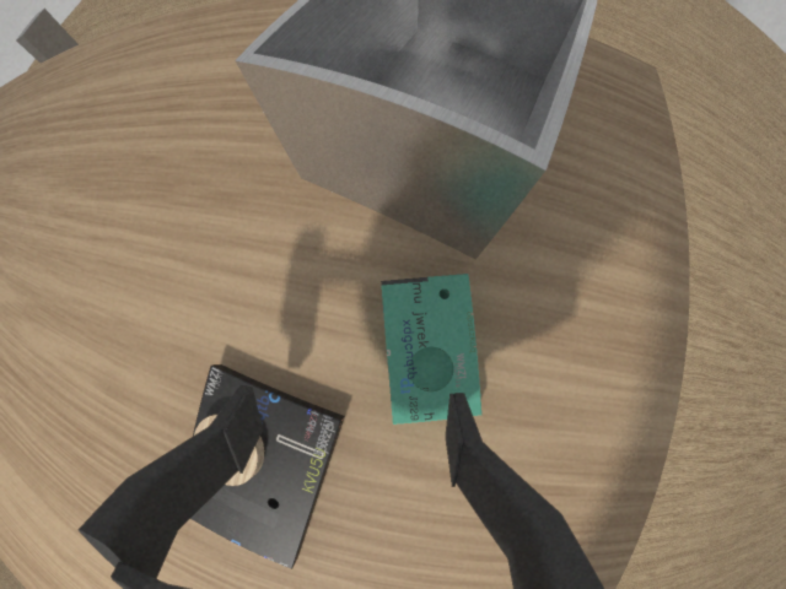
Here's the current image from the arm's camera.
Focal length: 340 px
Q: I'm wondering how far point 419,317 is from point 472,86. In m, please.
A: Around 0.14m
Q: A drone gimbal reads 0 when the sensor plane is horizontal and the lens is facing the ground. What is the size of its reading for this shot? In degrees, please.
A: Around 9°
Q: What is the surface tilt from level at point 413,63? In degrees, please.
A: Around 0°
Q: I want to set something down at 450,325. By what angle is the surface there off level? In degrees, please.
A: Around 0°
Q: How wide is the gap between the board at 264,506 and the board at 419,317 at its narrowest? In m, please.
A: Around 0.02m
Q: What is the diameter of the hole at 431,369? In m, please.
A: Around 0.02m
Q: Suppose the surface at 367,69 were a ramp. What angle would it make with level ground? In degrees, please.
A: Around 90°
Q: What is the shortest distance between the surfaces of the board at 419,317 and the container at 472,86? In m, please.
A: Around 0.01m
